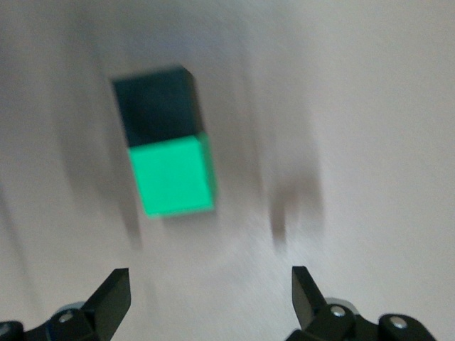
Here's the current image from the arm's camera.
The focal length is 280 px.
Hand cam up/down from the gripper axis for the small matte black cube @ <157, 106> = Up
gripper lateral delta to the small matte black cube @ <157, 106> = Left 2.3 centimeters
the small matte black cube @ <157, 106> distance from viewpoint = 12.8 centimeters
gripper tip distance to the small bright green solid cube @ <172, 177> = 6.7 centimeters
